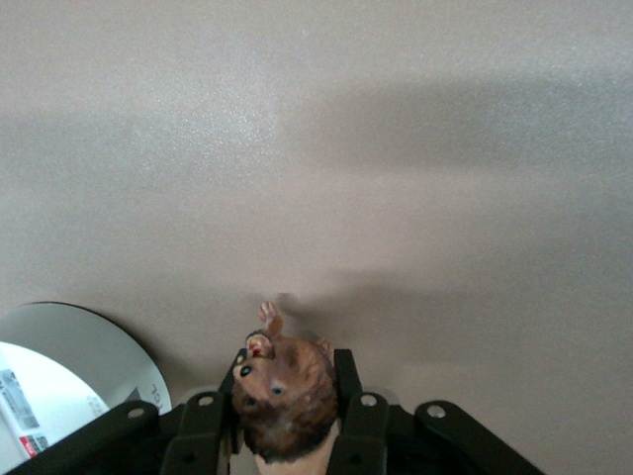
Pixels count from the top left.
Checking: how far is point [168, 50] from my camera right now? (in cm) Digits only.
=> 15.5
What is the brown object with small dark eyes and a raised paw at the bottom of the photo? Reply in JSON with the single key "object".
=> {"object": "animal figurine"}
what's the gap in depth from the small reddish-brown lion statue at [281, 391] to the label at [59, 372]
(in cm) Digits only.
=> 5.1
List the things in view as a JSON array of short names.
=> ["animal figurine", "robot gripper", "round grey-white object with a printed label", "plain light-coloured surface"]
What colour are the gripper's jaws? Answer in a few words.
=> Black
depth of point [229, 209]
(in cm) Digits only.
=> 17.1
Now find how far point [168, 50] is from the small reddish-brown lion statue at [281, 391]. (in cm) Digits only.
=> 13.8
